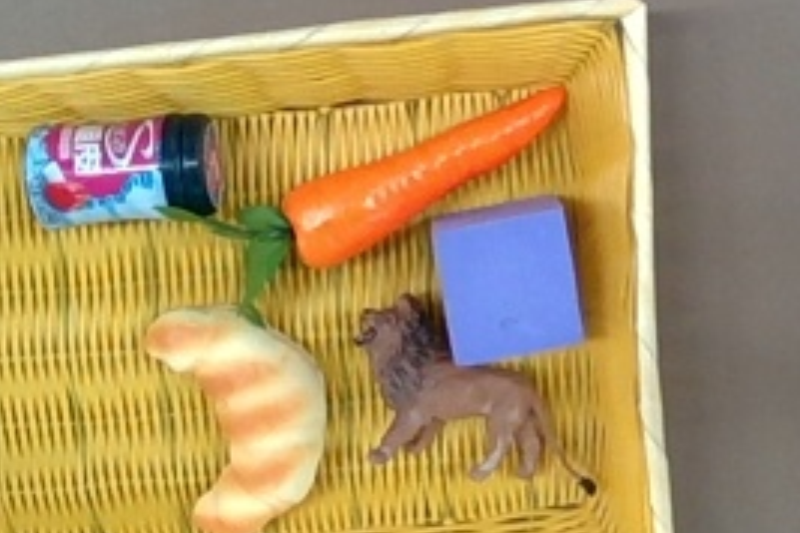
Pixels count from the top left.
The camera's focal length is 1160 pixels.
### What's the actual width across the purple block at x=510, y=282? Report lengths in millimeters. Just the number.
61

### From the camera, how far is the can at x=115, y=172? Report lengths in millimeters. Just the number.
510

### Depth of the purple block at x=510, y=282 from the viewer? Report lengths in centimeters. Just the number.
51.3

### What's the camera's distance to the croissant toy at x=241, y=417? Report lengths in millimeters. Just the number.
541

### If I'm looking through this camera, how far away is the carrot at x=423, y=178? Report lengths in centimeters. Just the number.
53.4

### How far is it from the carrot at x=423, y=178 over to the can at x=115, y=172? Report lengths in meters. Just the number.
0.136

